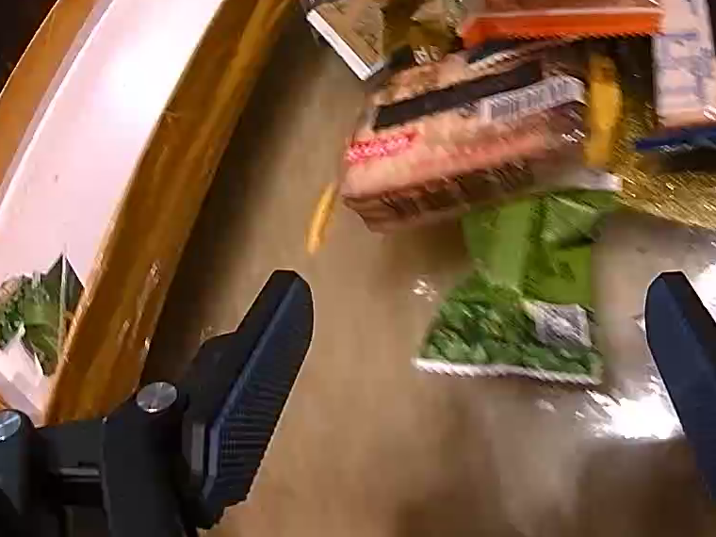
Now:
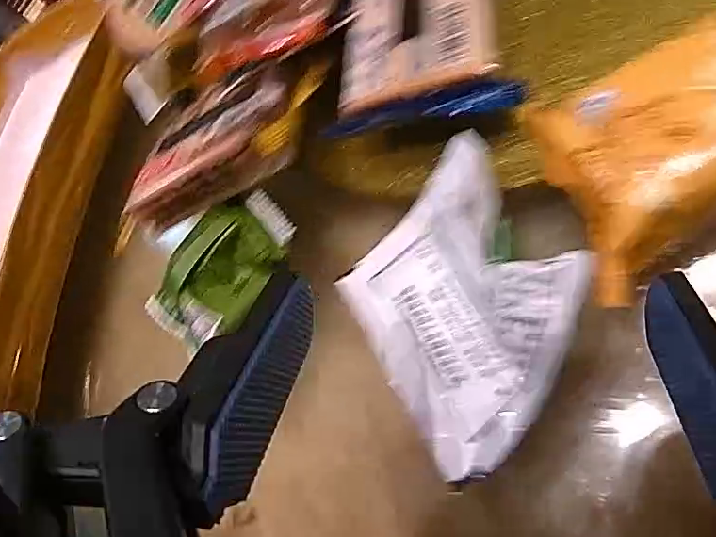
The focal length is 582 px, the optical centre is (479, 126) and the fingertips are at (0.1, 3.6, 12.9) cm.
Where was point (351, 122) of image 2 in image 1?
[669, 137]
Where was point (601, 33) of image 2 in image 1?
out of view
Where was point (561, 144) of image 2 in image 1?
out of view
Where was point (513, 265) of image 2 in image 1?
out of view
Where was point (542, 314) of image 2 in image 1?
out of view
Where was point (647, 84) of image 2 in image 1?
out of view
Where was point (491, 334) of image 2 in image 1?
out of view
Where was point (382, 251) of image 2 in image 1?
out of view
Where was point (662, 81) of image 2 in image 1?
out of view
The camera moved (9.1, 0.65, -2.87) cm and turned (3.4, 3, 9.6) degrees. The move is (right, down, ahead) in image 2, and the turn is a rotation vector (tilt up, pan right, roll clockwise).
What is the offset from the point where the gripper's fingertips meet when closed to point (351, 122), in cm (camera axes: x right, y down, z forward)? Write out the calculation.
In image 1: (669, 137)
Lens distortion: small
Corrected for the turn = (669, 137) rotated by (-3.4, -3, -9.6) degrees = (638, 142)
Shift in x = 638 - 351 = 287 px
Pixels from centre = 638 - 479 = 159 px
Depth = (focal length · move right - pixels from centre · move ahead) / shift = (582 · 9.1 - 159 · (-2.87)) / 287 = (5296.2 - (-456.33)) / 287 = 5752.53 / 287 = 20.0 cm
Right of the camera = (x - centre x) · depth / focal length = (351 - 479) · 20.0 / 582 = -4.4 cm
Down from the camera = (y - centre y) · depth / focal length = (122 - 126) · 20.0 / 582 = -0.1 cm
From the fingertips = (right, down, depth) - fingertips = (-4.4, -0.1, 20.0) - (0.1, 3.6, 12.9) = (-4.5, -3.7, 7.1) cm
Between the fingers? no
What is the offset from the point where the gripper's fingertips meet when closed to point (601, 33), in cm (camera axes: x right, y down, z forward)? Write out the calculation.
In image 1: out of view, so can't triangulate
Depth by eye ≈ 21.0 cm
Right of the camera ≈ 4.5 cm
Down from the camera ≈ -3.5 cm
From the fingertips = (right, down, depth) - fingertips = (4.5, -3.5, 21.0) - (0.1, 3.6, 12.9) = (4.4, -7.1, 8.1) cm
Between the fingers? no
